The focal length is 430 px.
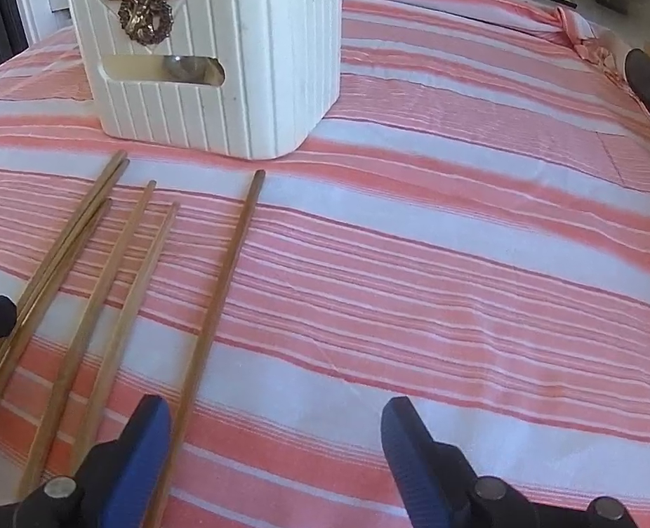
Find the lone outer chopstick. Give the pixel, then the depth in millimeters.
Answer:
(199,350), 164 millimeters

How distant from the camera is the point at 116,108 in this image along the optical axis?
10.05 inches

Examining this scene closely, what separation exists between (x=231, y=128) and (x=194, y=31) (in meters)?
0.06

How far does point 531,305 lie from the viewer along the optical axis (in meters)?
0.19

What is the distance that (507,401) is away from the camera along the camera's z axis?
6.06 inches

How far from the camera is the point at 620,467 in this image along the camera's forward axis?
13.1 cm

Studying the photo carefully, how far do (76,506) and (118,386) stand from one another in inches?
3.83

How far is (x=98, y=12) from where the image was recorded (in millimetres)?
202

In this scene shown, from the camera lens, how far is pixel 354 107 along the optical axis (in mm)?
304

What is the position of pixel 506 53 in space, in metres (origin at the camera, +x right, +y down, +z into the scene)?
(0.219, -0.247, 0.433)

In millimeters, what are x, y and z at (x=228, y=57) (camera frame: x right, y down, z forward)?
(-48, -110, 206)

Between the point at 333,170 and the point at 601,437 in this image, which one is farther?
the point at 333,170

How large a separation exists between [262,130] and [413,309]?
0.437 feet

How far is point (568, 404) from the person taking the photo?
15.2 cm

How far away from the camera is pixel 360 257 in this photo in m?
0.20

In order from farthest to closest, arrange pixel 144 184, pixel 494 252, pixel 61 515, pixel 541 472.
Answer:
pixel 144 184
pixel 494 252
pixel 541 472
pixel 61 515

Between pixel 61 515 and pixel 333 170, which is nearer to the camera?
pixel 61 515

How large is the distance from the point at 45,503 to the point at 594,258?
25.9 centimetres
